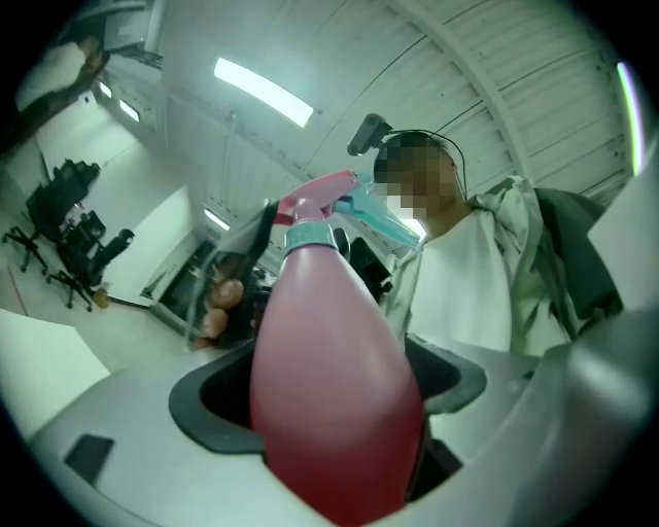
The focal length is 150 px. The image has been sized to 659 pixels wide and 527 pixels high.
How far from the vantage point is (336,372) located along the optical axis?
59 millimetres

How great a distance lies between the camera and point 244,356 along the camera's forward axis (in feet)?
0.237

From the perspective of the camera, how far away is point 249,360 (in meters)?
0.075
